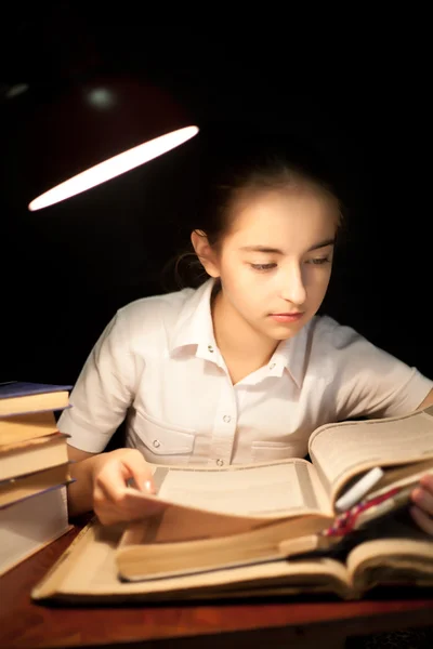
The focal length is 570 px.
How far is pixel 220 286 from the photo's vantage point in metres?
1.16

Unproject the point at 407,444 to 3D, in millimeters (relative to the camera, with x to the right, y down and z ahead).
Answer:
(255, 160, 765)

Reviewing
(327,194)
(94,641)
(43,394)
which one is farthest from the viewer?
(327,194)

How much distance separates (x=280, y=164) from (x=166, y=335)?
0.37 meters

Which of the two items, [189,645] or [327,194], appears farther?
[327,194]

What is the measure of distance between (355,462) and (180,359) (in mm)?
448

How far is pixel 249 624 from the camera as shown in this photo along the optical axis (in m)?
0.61

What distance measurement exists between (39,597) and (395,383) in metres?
0.69

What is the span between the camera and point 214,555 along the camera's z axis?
632 millimetres

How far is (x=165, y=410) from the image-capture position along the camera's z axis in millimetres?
1052

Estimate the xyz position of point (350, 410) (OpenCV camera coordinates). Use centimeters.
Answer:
(26, 16, 109)

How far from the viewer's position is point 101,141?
0.69 m

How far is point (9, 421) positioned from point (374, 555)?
48cm

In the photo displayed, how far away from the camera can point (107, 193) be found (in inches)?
45.4

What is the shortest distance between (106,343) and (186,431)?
0.22 metres

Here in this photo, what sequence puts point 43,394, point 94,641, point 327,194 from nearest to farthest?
point 94,641, point 43,394, point 327,194

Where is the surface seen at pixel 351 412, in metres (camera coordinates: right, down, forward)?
(0.26, 0.17, 1.09)

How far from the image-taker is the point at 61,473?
2.67ft

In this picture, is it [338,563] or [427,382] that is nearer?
[338,563]

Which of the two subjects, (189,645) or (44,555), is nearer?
(189,645)

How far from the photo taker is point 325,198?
923 millimetres

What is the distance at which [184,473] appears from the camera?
873 millimetres

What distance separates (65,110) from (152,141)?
0.11 meters
